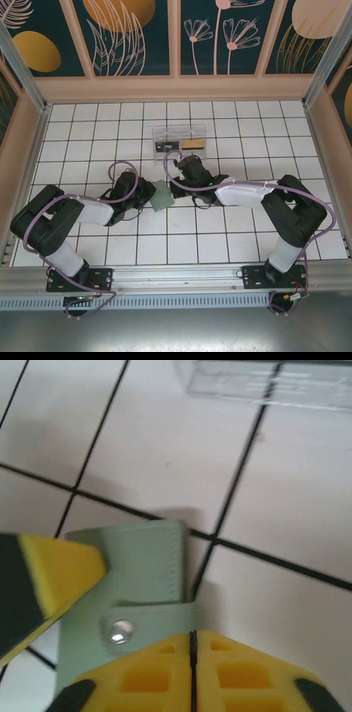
Prompt: How much distance separates the camera from the holder @ (x=135, y=558)?
Response: It's roughly 5.8 inches from the lens.

Prompt: Does the surface at (x=92, y=540) sit beyond the 8 inches mark from the camera? Yes or no?
Response: No

Prompt: Please report the distance between the lens and the surface at (x=27, y=378).
Response: It's about 9.3 inches away.

Prompt: Depth of the surface at (x=297, y=496) from the viewer?
Response: About 5.3 inches from the camera.

Prompt: Looking at this photo, what's the depth of the surface at (x=200, y=418)?
Response: Roughly 6.5 inches from the viewpoint.

Prompt: What's the camera's distance to the surface at (x=40, y=667)?
Response: 7.0 inches or so.

